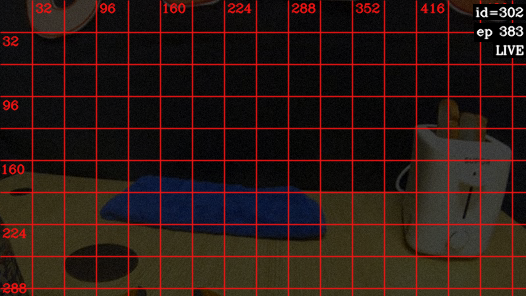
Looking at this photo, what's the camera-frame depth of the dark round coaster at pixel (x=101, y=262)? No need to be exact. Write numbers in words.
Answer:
Thirteen inches.
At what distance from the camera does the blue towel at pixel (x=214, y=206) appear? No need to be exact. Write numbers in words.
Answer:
Nineteen inches.
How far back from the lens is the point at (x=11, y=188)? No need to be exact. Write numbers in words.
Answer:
Twenty-two inches.
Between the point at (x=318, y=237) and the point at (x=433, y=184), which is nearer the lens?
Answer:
The point at (x=433, y=184).
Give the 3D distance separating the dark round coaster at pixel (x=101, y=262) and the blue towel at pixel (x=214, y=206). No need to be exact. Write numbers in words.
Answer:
Eight inches.
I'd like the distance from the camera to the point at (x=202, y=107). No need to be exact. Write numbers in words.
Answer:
Twenty-three inches.
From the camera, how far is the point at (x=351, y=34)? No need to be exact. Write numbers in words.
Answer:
Nineteen inches.
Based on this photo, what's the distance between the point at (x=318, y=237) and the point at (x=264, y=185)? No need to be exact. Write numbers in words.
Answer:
Eight inches.
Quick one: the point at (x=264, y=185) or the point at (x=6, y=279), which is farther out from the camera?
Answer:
The point at (x=264, y=185).
